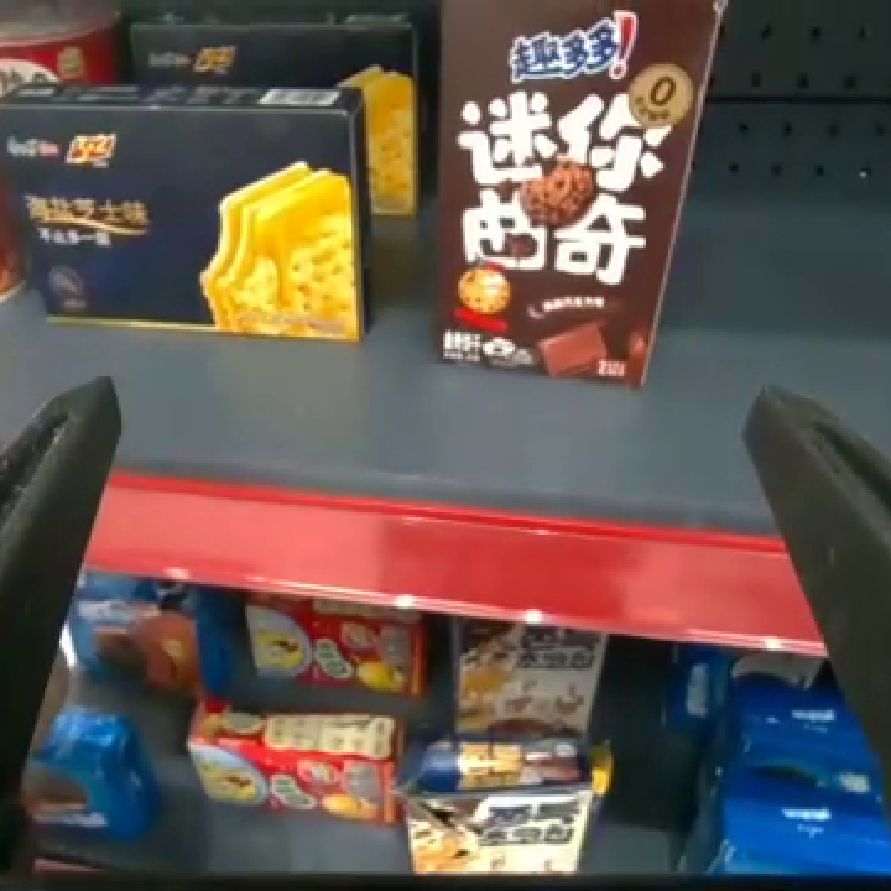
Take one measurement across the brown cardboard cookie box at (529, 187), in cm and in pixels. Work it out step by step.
Physical span ~ 8.5 cm
Edge pixels: (442, 184), (685, 193)
Apparent span = sqrt((685 - 442)**2 + (193 - 184)**2) = 243 px
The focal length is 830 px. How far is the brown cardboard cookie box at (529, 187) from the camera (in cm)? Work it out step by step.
Depth = focal length * physical span / apparent span = 830 * 8.5 / 243 = 29.0 cm
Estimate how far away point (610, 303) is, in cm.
31.5
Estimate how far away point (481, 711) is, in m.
0.603
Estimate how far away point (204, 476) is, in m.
0.305
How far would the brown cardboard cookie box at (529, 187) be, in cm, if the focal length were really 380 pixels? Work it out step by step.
Depth = focal length * physical span / apparent span = 380 * 8.5 / 243 = 13.3 cm
